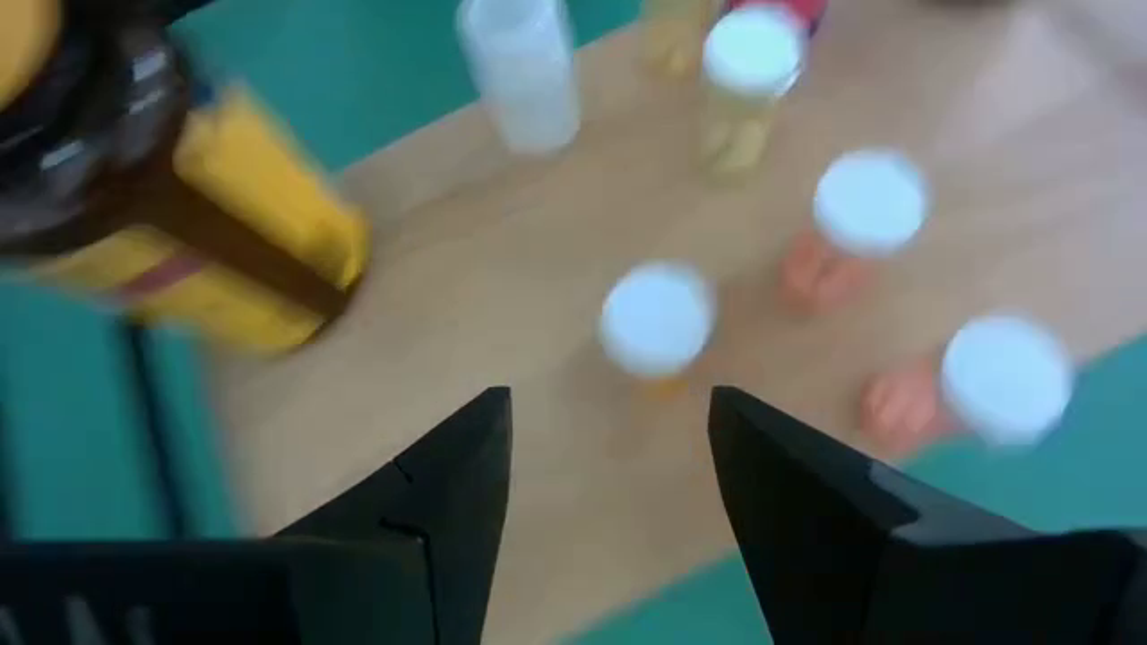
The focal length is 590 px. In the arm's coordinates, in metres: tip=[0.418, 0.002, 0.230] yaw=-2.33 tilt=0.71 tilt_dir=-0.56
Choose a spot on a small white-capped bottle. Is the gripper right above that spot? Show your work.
Small white-capped bottle: at (515, 38)
Spot straight below the gripper: (645, 462)
Gap right in the image ≈ -0.032 m
Gap up in the image ≈ 0.121 m
Image right, in the arm's axes = (cos(yaw), sin(yaw)) = (cos(-2.33), sin(-2.33)) = (-0.688, -0.725)
Image up, in the arm's axes = (-sin(yaw), cos(yaw)) = (0.725, -0.688)
Move = gap right × image right + gap up × image up = -0.032 × (-0.688, -0.725) + 0.121 × (0.725, -0.688) = (0.110, -0.060) m
New position = tip + move = (0.418, 0.002) + (0.110, -0.060) = (0.528, -0.058) m
Distance to move = √(0.110² + (-0.060)²) = 0.125 m
Lined up (within 0.02 m)? 0.125 ≥ 0.02, so no
